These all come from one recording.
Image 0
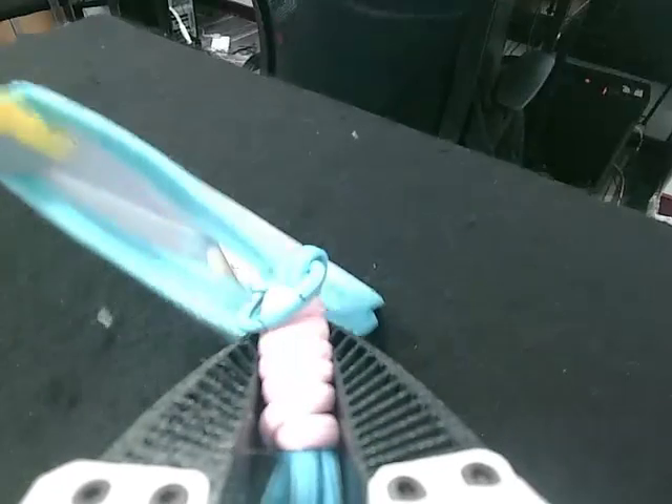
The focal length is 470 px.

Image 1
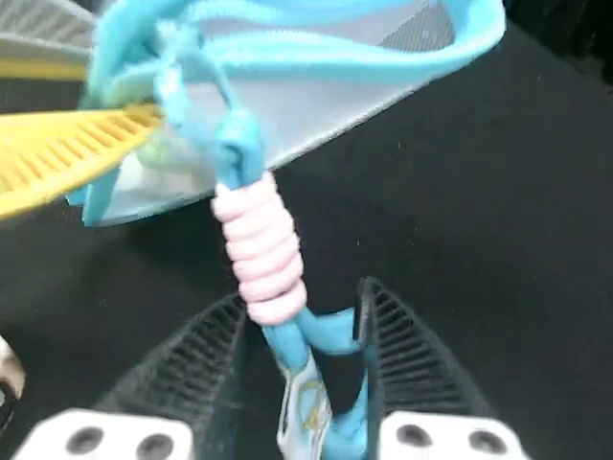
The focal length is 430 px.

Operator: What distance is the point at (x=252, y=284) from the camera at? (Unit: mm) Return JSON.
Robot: {"value_mm": 120}
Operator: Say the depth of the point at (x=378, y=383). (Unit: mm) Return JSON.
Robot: {"value_mm": 92}
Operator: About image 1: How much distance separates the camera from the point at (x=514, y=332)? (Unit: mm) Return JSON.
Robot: {"value_mm": 293}
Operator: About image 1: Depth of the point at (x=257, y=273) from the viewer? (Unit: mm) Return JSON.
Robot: {"value_mm": 120}
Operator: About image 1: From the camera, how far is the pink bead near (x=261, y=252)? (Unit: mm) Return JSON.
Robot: {"value_mm": 120}
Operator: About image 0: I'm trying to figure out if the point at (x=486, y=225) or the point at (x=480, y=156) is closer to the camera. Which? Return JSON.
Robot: {"value": "point at (x=486, y=225)"}
